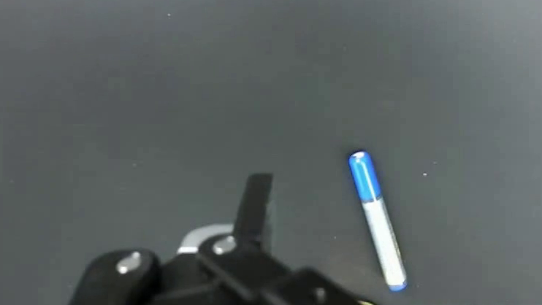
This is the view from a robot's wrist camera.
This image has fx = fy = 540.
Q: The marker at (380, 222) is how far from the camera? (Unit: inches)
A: 17.4 in
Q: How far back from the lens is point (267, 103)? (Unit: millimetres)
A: 430 mm
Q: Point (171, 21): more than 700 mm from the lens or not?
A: no
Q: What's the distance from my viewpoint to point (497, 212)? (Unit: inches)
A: 17.4 in
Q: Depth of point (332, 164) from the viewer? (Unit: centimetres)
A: 44.4 cm
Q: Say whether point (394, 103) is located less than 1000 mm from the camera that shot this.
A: yes
